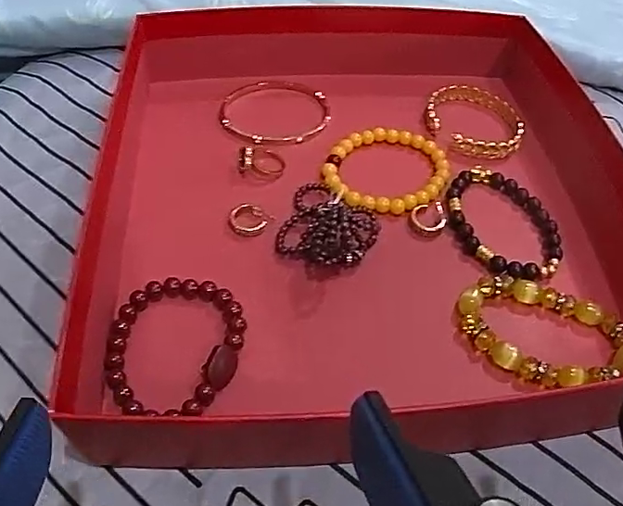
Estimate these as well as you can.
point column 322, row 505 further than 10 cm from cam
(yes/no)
Yes
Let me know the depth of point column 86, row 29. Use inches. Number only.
13.1
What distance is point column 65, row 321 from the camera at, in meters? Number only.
0.170
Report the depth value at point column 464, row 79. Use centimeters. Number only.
34.9
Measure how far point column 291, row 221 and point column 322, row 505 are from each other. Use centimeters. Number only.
12.8
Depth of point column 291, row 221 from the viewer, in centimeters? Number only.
26.2
